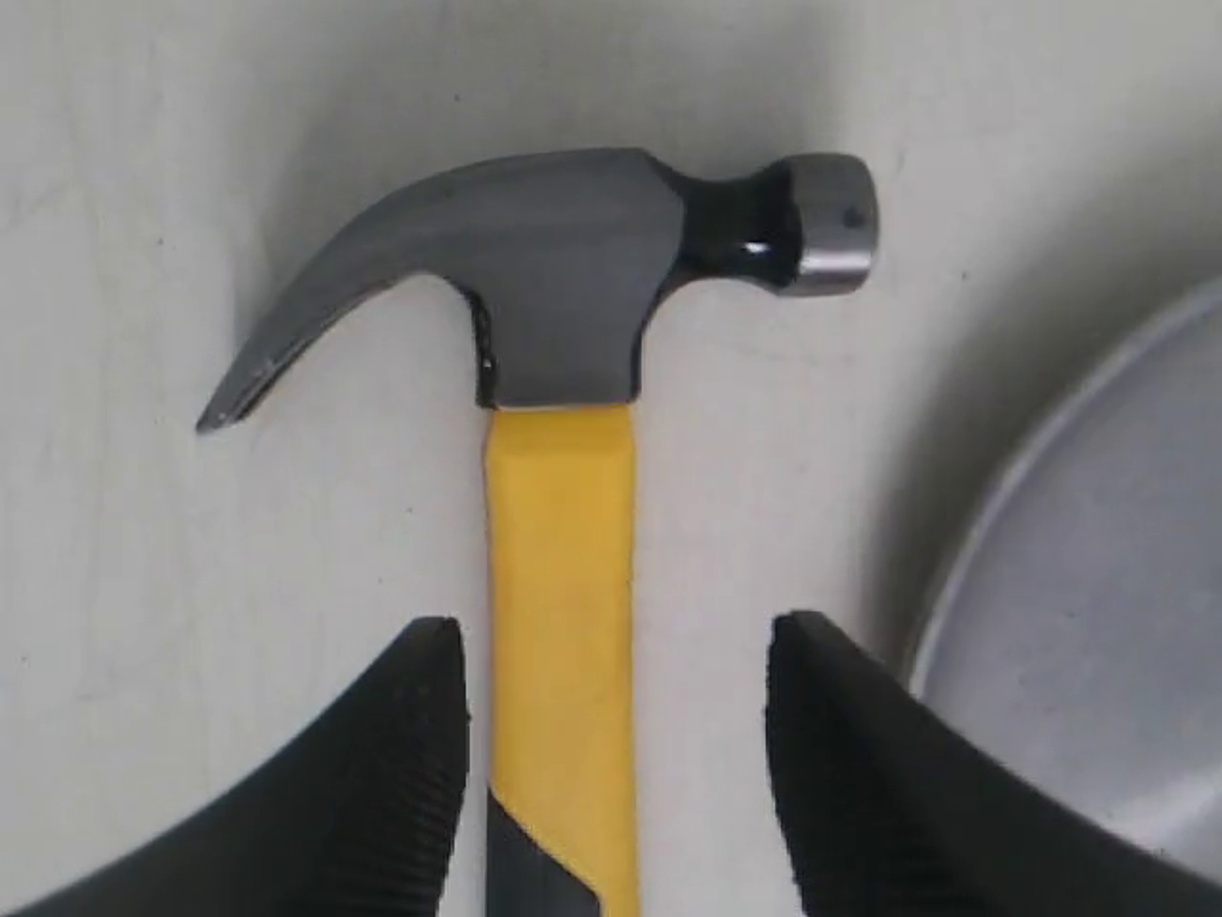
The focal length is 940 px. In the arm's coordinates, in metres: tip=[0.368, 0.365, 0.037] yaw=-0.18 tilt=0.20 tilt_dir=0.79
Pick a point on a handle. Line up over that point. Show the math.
Handle: at (562, 807)
Spot straight below the gripper: (591, 592)
Gap right in the picture ≈ -0.004 m
Gap up in the picture ≈ -0.037 m
Picture right, in the arm's axes = (cos(yaw), sin(yaw)) = (cos(-0.18), sin(-0.18)) = (0.984, -0.179)
Picture up, in the arm's axes = (-sin(yaw), cos(yaw)) = (0.179, 0.984)
Move = gap right × picture right + gap up × picture up = -0.004 × (0.984, -0.179) + (-0.037) × (0.179, 0.984) = (-0.011, -0.036) m
Target = tip + move = (0.368, 0.365) + (-0.011, -0.036) = (0.357, 0.329) m
Length of the move = √((-0.011)² + (-0.036)²) = 0.038 m
Lined up before moving (within 0.02 m)? 0.038 ≥ 0.02, so no
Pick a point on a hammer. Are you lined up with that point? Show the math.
Hammer: at (562, 247)
Spot straight below the gripper: (591, 592)
Gap right in the picture ≈ -0.006 m
Gap up in the picture ≈ 0.055 m
Picture right, in the arm's axes = (cos(yaw), sin(yaw)) = (cos(-0.18), sin(-0.18)) = (0.984, -0.179)
Picture up, in the arm's axes = (-sin(yaw), cos(yaw)) = (0.179, 0.984)
Move = gap right × picture right + gap up × picture up = -0.006 × (0.984, -0.179) + 0.055 × (0.179, 0.984) = (0.004, 0.055) m
Target = tip + move = (0.368, 0.365) + (0.004, 0.055) = (0.372, 0.420) m
Length of the move = √(0.004² + 0.055²) = 0.055 m
Lined up (within 0.02 m)? 0.055 ≥ 0.02, so no
